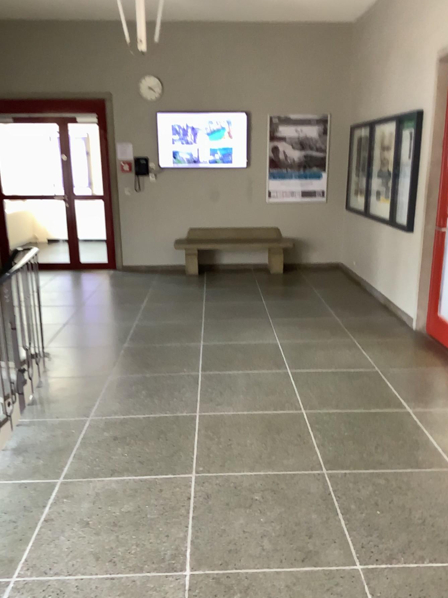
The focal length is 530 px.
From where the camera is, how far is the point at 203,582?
2.08m

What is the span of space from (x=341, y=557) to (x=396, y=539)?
11.0 inches

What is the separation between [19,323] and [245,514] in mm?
1895

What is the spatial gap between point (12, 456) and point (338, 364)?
2.46 m

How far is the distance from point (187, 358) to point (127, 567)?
2.27 metres

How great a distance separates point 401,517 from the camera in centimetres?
242

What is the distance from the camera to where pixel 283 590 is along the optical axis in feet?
6.70

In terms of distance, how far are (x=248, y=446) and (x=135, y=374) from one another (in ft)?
4.39

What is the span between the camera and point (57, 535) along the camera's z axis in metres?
2.35

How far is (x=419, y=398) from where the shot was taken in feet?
11.8

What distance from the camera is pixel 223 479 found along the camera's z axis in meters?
2.74

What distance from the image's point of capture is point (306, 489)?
2638mm

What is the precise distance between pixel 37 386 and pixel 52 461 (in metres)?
1.08

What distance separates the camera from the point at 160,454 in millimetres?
2979

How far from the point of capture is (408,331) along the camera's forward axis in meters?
4.96

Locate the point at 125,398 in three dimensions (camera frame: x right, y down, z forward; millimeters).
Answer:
(-676, 685, 3655)

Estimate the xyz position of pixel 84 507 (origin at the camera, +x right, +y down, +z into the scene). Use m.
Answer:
(-0.66, 0.98, 2.53)

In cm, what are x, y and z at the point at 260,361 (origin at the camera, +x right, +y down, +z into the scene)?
(30, 50, 428)
